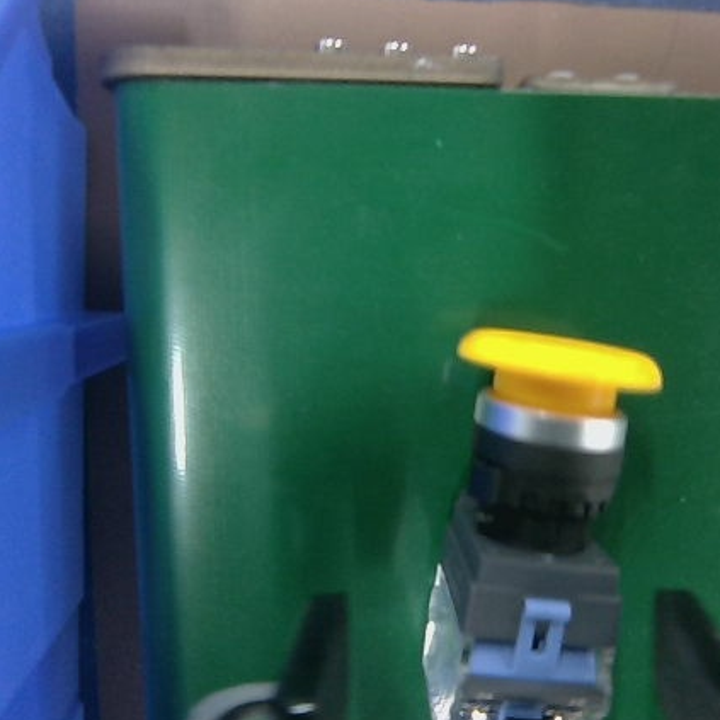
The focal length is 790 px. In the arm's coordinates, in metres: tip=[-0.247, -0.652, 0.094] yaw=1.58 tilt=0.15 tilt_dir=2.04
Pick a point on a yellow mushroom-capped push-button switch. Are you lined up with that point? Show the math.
Yellow mushroom-capped push-button switch: pixel (565, 375)
Spot straight below the gripper: (498, 634)
Gap right in the picture ~ 0.013 m
Gap up in the picture ~ 0.053 m
Picture right, in the arm's axes = (cos(yaw), sin(yaw)) = (cos(1.58), sin(1.58)) = (-0.009, 1.000)
Picture up, in the arm's axes = (-sin(yaw), cos(yaw)) = (-1.000, -0.009)
Move = gap right * picture right + gap up * picture up = 0.013 * (-0.009, 1.000) + 0.053 * (-1.000, -0.009) = (-0.053, 0.013) m
Goal = tip + move = (-0.247, -0.652) + (-0.053, 0.013) = (-0.300, -0.639) m
Length of the move = sqrt((-0.053)**2 + 0.013**2) = 0.055 m
Lined up (within 0.02 m)? 0.055 >= 0.02, so no
